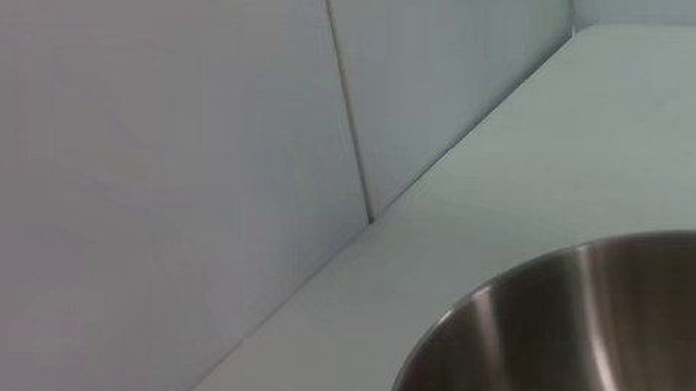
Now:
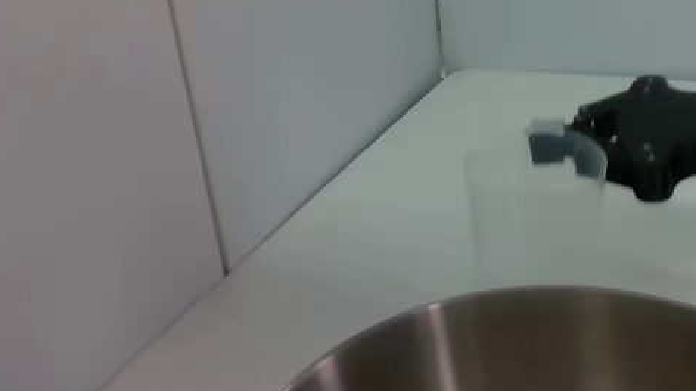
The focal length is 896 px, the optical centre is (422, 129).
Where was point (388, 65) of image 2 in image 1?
[521, 21]
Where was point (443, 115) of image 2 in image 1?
[575, 70]
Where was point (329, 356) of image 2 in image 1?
[486, 287]
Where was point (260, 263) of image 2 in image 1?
[404, 210]
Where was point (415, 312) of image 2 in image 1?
[563, 252]
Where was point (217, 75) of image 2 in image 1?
[364, 32]
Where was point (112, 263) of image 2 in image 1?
[276, 205]
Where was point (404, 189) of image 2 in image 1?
[539, 142]
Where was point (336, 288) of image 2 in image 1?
[477, 234]
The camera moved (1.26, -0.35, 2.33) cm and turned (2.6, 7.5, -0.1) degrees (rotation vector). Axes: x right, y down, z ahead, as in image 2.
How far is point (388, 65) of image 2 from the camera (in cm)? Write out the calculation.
In image 1: (521, 21)
Lens distortion: small
With the camera's turn undone = (521, 21) rotated by (-2.6, -7.5, 0.1) degrees = (403, 63)
Shift in x = 403 - 388 = 15 px
Pixels from centre = 403 - 422 = -19 px
Depth = (focal length · move right - pixels from centre · move ahead) / shift = (896 · 1.26 - (-19) · 2.33) / 15 = (1128.96 - (-44.27)) / 15 = 1173.23 / 15 = 78.2 cm
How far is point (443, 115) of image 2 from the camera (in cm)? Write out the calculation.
In image 1: (575, 70)
Lens distortion: small
With the camera's turn undone = (575, 70) rotated by (-2.6, -7.5, 0.1) degrees = (456, 111)
Shift in x = 456 - 443 = 13 px
Pixels from centre = 456 - 422 = 34 px
Depth = (focal length · move right - pixels from centre · move ahead) / shift = (896 · 1.26 - 34 · 2.33) / 13 = (1128.96 - 79.22) / 13 = 1049.74 / 13 = 80.7 cm
